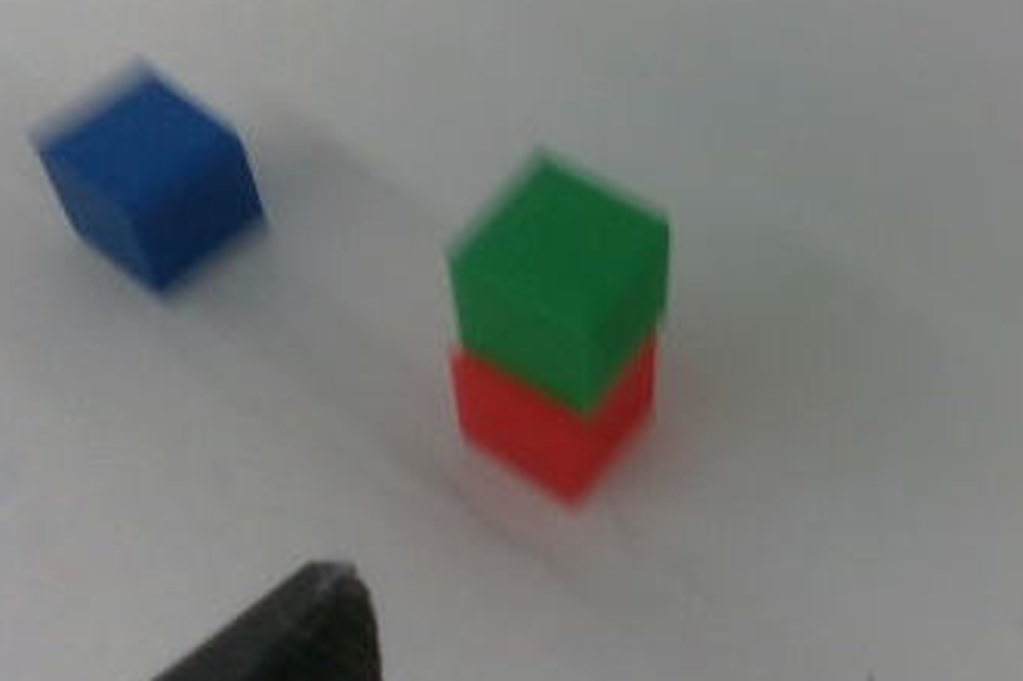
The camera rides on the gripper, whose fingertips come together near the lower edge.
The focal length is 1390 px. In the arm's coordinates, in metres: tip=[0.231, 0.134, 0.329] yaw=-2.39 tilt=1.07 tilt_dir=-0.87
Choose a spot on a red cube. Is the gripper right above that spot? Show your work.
Red cube: at (556, 442)
Spot straight below the gripper: below the image
Error right in the image ≈ -0.041 m
Error up in the image ≈ 0.205 m
Image right, in the arm's axes = (cos(yaw), sin(yaw)) = (cos(-2.39), sin(-2.39)) = (-0.731, -0.683)
Image up, in the arm's axes = (-sin(yaw), cos(yaw)) = (0.683, -0.731)
Move = error right * image right + error up * image up = -0.041 * (-0.731, -0.683) + 0.205 * (0.683, -0.731) = (0.170, -0.122) m
New position = tip + move = (0.231, 0.134) + (0.170, -0.122) = (0.401, 0.012) m
Length of the move = sqrt(0.170^2 + (-0.122)^2) = 0.209 m
Lined up (within 0.02 m)? 0.209 >= 0.02, so no
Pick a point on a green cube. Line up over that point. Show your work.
Green cube: at (562, 254)
Spot straight below the gripper: below the image
Error right in the image ≈ -0.039 m
Error up in the image ≈ 0.219 m
Image right, in the arm's axes = (cos(yaw), sin(yaw)) = (cos(-2.39), sin(-2.39)) = (-0.731, -0.683)
Image up, in the arm's axes = (-sin(yaw), cos(yaw)) = (0.683, -0.731)
Move = error right * image right + error up * image up = -0.039 * (-0.731, -0.683) + 0.219 * (0.683, -0.731) = (0.178, -0.133) m
New position = tip + move = (0.231, 0.134) + (0.178, -0.133) = (0.409, 0.001) m
Length of the move = sqrt(0.178^2 + (-0.133)^2) = 0.222 m
Lined up to begin with (within 0.02 m)? 0.222 >= 0.02, so no
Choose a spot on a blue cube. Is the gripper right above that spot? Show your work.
Blue cube: at (146, 158)
Spot straight below the gripper: below the image
Error right in the image ≈ -0.187 m
Error up in the image ≈ 0.294 m
Image right, in the arm's axes = (cos(yaw), sin(yaw)) = (cos(-2.39), sin(-2.39)) = (-0.731, -0.683)
Image up, in the arm's axes = (-sin(yaw), cos(yaw)) = (0.683, -0.731)
Move = error right * image right + error up * image up = -0.187 * (-0.731, -0.683) + 0.294 * (0.683, -0.731) = (0.337, -0.087) m
New position = tip + move = (0.231, 0.134) + (0.337, -0.087) = (0.568, 0.047) m
Length of the move = sqrt(0.337^2 + (-0.087)^2) = 0.348 m
Lined up (within 0.02 m)? 0.348 >= 0.02, so no
